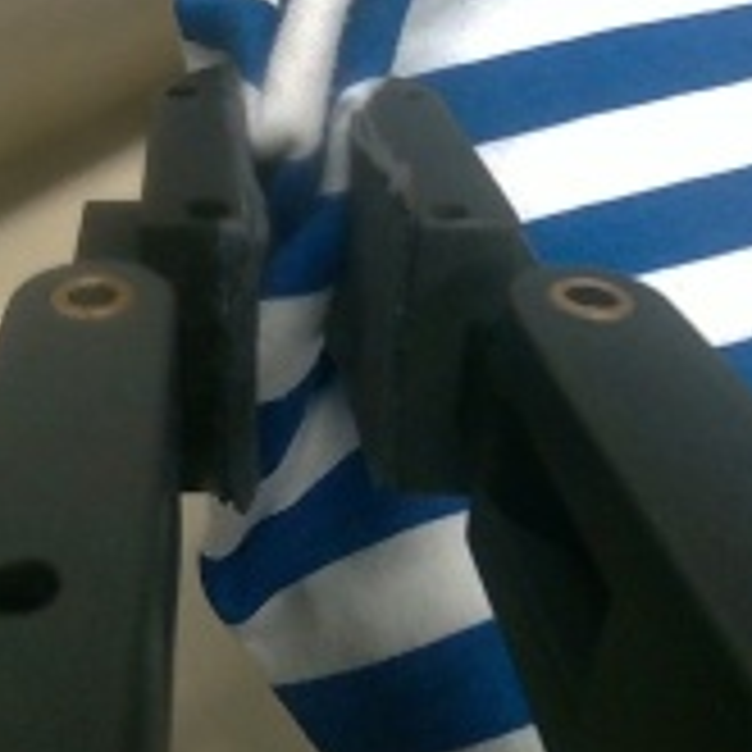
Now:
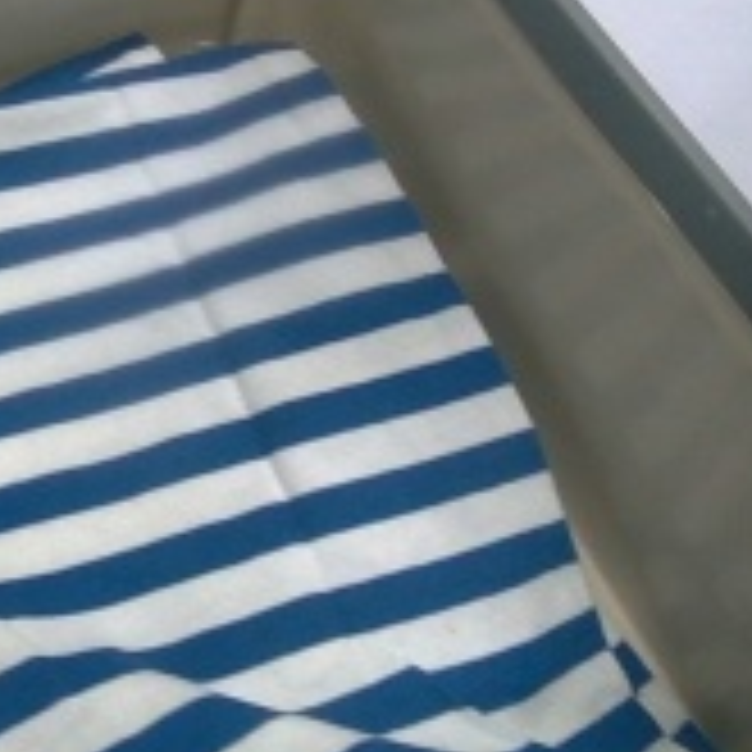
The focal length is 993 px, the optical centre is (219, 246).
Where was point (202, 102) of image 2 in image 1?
hidden
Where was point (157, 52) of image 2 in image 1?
out of view
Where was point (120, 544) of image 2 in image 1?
hidden
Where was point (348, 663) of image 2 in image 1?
out of view
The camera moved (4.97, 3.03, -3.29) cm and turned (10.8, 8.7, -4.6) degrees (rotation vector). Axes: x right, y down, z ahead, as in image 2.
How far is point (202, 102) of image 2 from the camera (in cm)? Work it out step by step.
Same point in image 1: hidden, so can't triangulate
Estimated depth ≈ 23.3 cm
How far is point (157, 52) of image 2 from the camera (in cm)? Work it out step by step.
Same point in image 1: out of view, so can't triangulate
Estimated depth ≈ 24.7 cm
